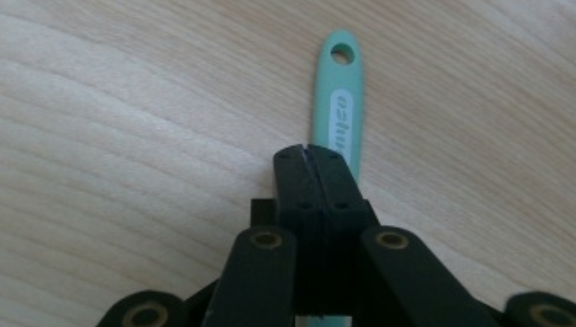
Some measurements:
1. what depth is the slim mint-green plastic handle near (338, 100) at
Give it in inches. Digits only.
4.2
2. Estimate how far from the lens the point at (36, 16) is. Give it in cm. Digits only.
11.2
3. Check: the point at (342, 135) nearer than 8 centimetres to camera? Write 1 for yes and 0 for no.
0
